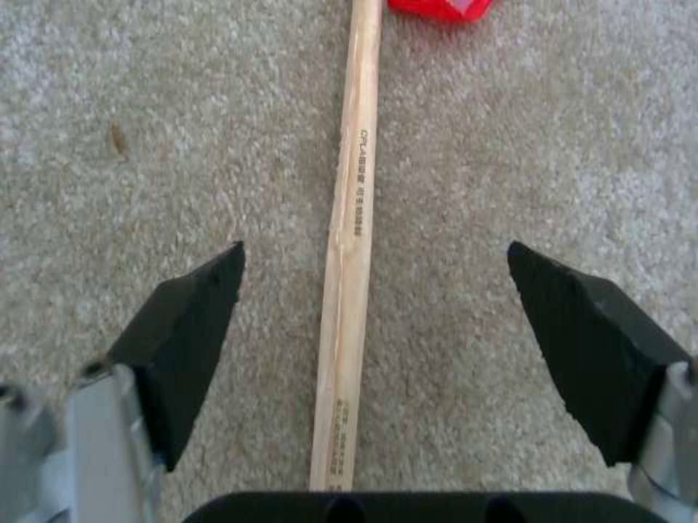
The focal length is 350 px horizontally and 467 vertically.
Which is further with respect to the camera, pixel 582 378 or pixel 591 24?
pixel 591 24

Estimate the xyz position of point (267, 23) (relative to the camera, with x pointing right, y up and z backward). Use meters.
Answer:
(-0.041, 0.090, -0.178)

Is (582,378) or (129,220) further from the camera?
(129,220)

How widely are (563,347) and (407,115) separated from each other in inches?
4.27

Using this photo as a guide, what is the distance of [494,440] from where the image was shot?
5.72 inches

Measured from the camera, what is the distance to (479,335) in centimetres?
15.4

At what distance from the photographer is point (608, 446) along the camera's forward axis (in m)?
0.08

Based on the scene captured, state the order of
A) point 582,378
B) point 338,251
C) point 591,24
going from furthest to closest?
point 591,24 > point 338,251 > point 582,378

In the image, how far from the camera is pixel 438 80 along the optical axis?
180mm

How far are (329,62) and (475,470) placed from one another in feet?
0.51

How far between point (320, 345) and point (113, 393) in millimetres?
80

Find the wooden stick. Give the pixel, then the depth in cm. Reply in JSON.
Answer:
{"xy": [349, 240], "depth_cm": 14.3}

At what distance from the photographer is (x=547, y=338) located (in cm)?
10.6

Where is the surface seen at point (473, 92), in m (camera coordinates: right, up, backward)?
(0.063, 0.065, -0.180)

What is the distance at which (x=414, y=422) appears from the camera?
0.472 ft

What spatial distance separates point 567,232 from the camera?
16.8 cm

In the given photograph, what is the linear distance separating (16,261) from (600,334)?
0.21 meters

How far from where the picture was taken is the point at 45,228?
0.15 meters
